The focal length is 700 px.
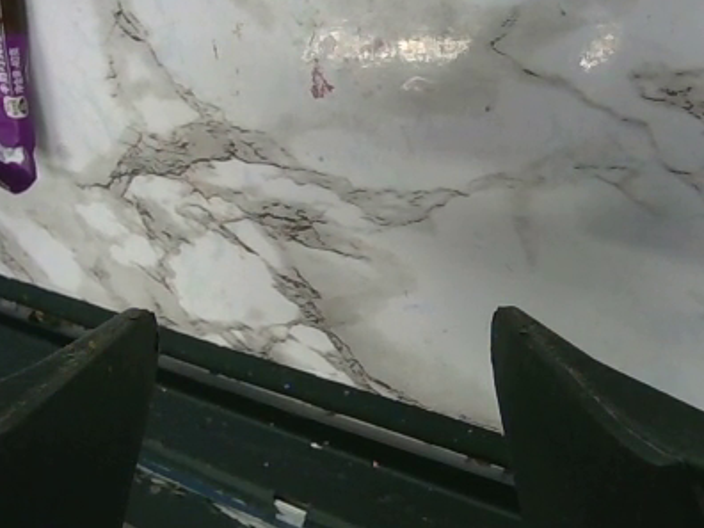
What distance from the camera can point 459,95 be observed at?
16.7cm

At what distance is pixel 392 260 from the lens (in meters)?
0.205

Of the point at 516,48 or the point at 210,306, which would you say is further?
the point at 210,306

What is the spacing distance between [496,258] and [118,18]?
135mm

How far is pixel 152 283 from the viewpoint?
0.903 ft

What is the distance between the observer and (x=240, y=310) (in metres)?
0.254

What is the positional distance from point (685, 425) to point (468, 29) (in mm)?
105

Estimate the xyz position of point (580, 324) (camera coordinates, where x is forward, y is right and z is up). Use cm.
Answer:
(18.4, 6.0, -1.6)

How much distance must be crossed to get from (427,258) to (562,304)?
0.127ft

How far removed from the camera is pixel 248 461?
31.1cm

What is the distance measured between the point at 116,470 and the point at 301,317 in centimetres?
12.2

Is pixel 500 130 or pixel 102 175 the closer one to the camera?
pixel 500 130

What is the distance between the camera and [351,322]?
228 millimetres

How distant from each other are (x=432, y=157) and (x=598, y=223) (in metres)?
0.044

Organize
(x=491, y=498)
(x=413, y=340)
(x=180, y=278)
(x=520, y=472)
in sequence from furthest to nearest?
(x=180, y=278)
(x=491, y=498)
(x=413, y=340)
(x=520, y=472)

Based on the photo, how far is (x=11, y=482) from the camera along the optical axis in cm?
8.5

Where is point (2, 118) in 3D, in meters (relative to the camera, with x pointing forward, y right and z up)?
(0.244, -0.124, 0.052)

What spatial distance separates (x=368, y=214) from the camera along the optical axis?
7.89 inches

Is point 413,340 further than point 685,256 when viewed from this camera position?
Yes

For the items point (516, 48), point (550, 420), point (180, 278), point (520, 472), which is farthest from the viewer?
point (180, 278)

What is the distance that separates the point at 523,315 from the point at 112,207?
0.180 metres

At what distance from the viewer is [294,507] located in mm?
310

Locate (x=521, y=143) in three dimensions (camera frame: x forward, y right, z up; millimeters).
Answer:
(165, 40, 29)
